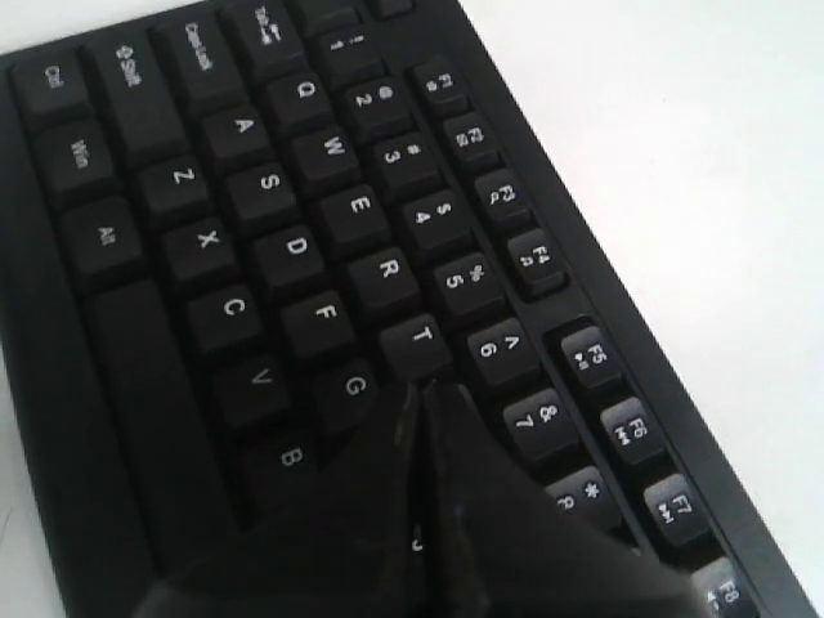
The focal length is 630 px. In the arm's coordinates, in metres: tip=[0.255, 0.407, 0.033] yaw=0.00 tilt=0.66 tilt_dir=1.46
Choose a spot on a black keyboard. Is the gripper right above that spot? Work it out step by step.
Black keyboard: pixel (278, 209)
Spot straight below the gripper: (406, 463)
Offset right in the image ≈ -0.033 m
Offset up in the image ≈ 0.060 m
Image right, in the arm's axes = (cos(yaw), sin(yaw)) = (cos(0.00), sin(0.00)) = (1.000, 0.000)
Image up, in the arm's axes = (-sin(yaw), cos(yaw)) = (0.000, 1.000)
Move = offset right × image right + offset up × image up = -0.033 × (1.000, 0.000) + 0.060 × (0.000, 1.000) = (-0.033, 0.060) m
Goal = tip + move = (0.255, 0.407) + (-0.033, 0.060) = (0.222, 0.467) m
Distance to move = √((-0.033)² + 0.060²) = 0.068 m
Lined up (within 0.02 m)? 0.068 ≥ 0.02, so no
